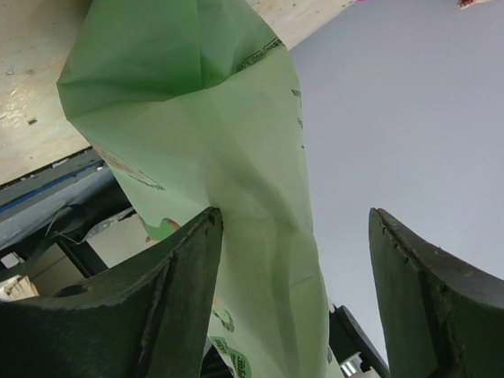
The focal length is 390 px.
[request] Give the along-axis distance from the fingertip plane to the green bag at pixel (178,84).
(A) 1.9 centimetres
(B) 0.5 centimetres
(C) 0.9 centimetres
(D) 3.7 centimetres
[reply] (D) 3.7 centimetres
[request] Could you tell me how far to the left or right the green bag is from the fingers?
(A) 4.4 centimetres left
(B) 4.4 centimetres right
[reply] (A) 4.4 centimetres left
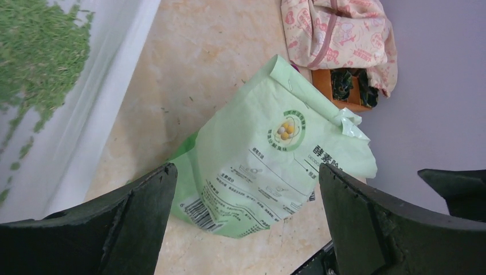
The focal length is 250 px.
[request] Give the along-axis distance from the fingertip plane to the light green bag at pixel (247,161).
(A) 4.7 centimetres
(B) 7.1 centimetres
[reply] (B) 7.1 centimetres
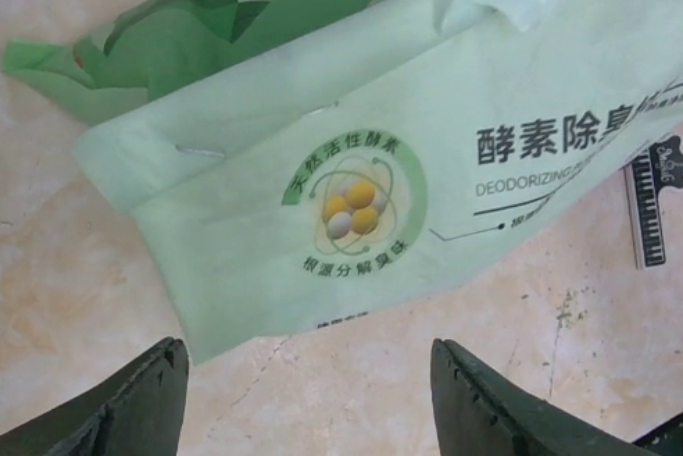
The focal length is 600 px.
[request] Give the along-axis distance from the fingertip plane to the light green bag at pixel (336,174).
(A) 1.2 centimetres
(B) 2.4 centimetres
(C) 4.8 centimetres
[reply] (C) 4.8 centimetres
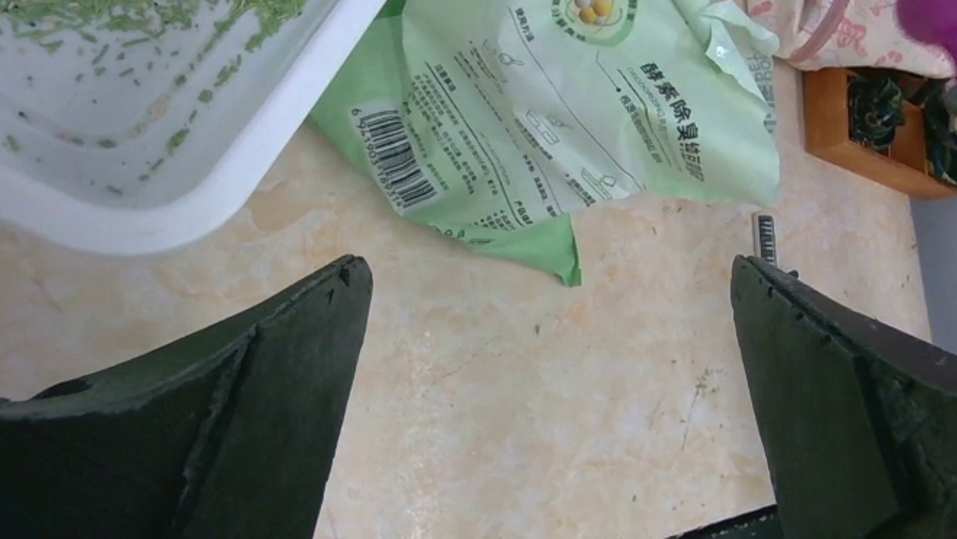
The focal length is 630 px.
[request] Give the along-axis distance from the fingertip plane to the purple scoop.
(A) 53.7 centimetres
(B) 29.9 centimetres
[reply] (B) 29.9 centimetres
